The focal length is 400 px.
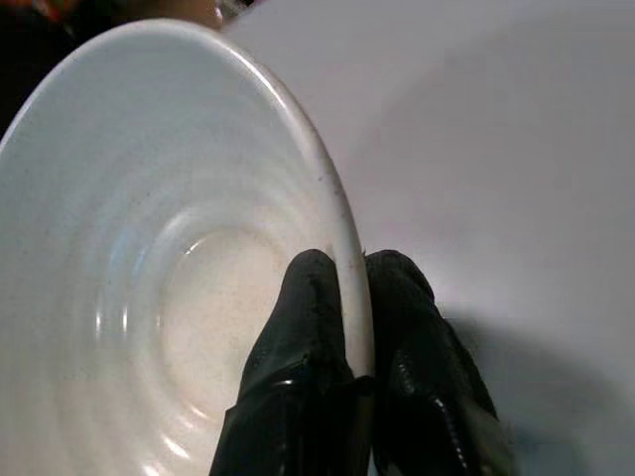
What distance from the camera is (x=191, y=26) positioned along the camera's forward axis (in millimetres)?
91

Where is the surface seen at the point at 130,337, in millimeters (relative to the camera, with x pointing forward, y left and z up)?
(156, 73, -41)

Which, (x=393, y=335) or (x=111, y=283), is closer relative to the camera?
(x=393, y=335)

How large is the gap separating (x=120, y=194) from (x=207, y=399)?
0.081 metres

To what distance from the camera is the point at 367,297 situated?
68 mm

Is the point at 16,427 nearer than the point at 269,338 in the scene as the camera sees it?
No

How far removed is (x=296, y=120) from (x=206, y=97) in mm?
52

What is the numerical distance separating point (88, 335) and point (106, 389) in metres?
0.022

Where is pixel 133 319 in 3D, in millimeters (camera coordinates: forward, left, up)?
(156, 72, -34)

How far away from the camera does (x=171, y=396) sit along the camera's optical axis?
0.482 ft

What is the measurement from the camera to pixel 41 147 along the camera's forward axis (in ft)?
0.474

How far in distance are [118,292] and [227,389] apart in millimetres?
61

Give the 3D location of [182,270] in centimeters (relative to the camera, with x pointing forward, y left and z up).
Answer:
(14.9, 5.0, -1.4)

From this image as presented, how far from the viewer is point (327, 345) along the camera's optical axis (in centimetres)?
6.3

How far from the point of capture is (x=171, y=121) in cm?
13.0

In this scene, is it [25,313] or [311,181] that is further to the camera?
[25,313]

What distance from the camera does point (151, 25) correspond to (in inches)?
3.85

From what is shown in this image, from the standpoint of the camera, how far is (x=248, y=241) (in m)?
0.132

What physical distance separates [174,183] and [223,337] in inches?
2.24

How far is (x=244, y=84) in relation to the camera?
0.095 metres
